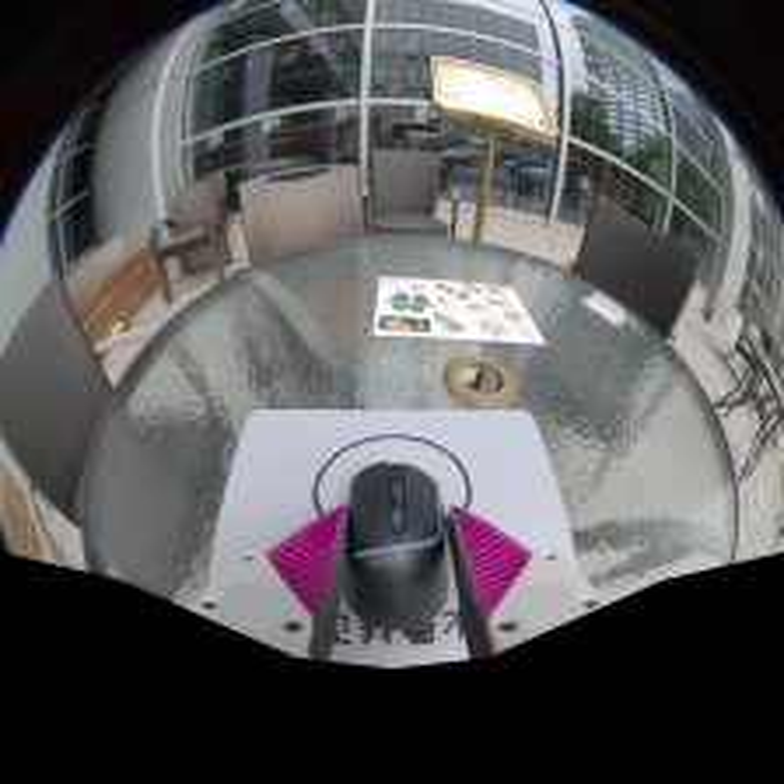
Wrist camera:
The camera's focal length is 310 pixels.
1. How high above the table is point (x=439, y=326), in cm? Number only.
0.0
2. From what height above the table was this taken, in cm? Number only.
21.6
